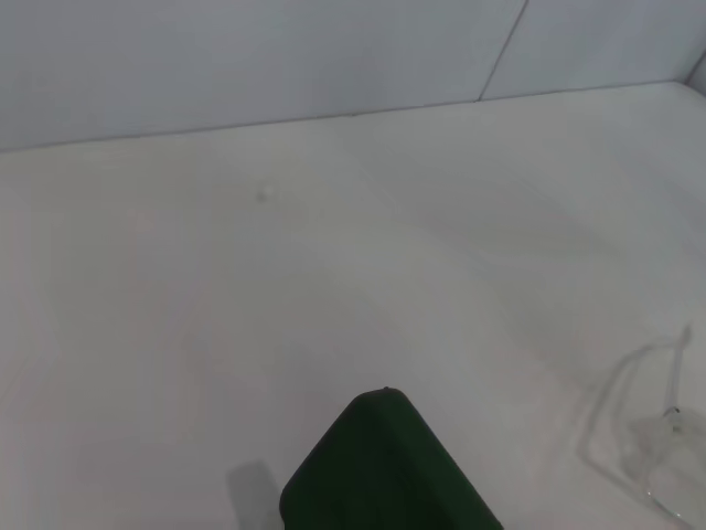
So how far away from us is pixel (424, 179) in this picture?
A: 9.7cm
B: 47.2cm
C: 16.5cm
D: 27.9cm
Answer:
B
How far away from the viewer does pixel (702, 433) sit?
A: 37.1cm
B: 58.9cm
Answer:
A
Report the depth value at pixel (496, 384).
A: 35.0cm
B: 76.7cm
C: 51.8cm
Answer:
A
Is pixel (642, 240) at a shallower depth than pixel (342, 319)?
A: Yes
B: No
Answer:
B
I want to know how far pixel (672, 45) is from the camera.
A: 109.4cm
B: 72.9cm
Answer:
B
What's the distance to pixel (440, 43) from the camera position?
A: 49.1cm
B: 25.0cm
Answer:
A
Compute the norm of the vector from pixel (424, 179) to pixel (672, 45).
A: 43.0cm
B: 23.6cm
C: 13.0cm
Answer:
A
